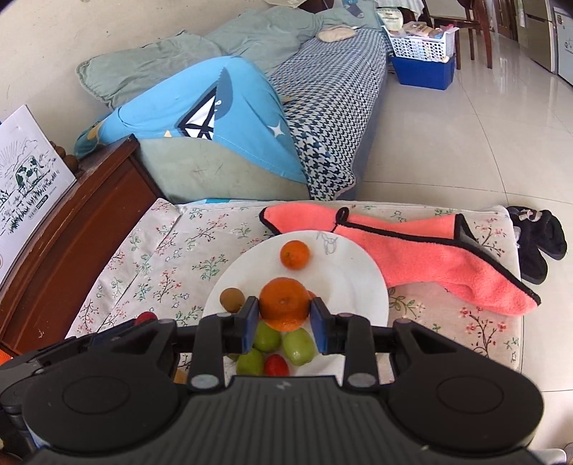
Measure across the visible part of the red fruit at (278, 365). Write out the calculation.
Physical span ≈ 2.1 cm
Edge pixels: (264, 365), (288, 365)
Apparent span = 288 − 264 = 24 px
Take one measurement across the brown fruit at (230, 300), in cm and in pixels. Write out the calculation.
Physical span ≈ 2.7 cm
Edge pixels: (223, 308), (240, 290)
Apparent span = √((240 − 223)² + (308 − 290)²) = 25 px
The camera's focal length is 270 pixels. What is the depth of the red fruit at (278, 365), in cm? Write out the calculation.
Distance from the camera = focal length × physical span ÷ apparent span = 270 × 2.1 ÷ 24 = 23.6 cm
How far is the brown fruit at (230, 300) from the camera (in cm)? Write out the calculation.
Distance from the camera = focal length × physical span ÷ apparent span = 270 × 2.7 ÷ 25 = 29.2 cm
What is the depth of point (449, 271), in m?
0.215
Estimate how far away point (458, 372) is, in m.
0.052
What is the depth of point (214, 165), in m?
0.422
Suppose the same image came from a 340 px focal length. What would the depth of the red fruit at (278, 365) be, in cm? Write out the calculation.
Distance from the camera = focal length × physical span ÷ apparent span = 340 × 2.1 ÷ 24 = 29.8 cm
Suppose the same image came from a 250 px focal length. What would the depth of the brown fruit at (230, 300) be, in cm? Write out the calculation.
Distance from the camera = focal length × physical span ÷ apparent span = 250 × 2.7 ÷ 25 = 27.0 cm
